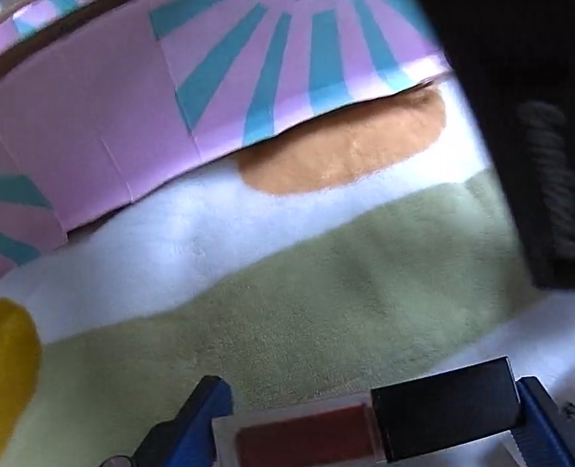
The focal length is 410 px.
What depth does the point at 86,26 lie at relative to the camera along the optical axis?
0.418 feet

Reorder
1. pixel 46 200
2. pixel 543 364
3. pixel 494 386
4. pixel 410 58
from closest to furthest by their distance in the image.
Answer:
pixel 494 386, pixel 543 364, pixel 46 200, pixel 410 58

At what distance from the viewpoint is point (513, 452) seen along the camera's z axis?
0.10 meters

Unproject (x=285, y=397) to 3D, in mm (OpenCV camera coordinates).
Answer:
(-2, 56, 134)

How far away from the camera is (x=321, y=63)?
18.6 cm

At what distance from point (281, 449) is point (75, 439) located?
8.9 cm

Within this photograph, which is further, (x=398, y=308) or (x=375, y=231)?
(x=375, y=231)

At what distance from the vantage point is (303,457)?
9.1 centimetres

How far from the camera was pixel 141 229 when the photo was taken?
0.617 feet

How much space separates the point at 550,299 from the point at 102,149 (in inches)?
7.78

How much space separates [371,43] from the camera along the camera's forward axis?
0.613ft

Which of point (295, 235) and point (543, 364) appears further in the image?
point (295, 235)

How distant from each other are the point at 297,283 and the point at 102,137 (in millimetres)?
106

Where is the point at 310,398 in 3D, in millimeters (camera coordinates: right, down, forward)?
(7, 56, 132)

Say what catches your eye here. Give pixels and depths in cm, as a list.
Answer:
- red lipstick [367,433]: 9.1 cm

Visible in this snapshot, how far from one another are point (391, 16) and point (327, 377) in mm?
169

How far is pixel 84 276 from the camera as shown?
17.3 cm

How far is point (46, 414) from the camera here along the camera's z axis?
0.13 meters
